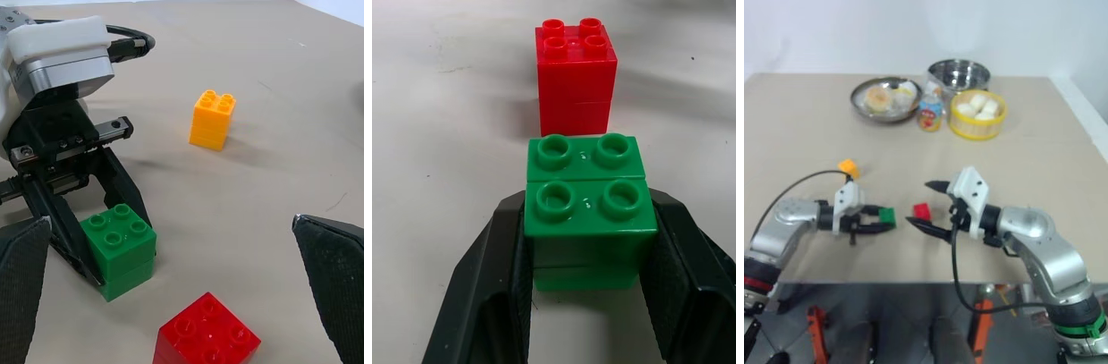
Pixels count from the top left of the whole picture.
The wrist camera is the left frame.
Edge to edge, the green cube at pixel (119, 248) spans 3 cm.
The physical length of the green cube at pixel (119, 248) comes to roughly 5 cm.
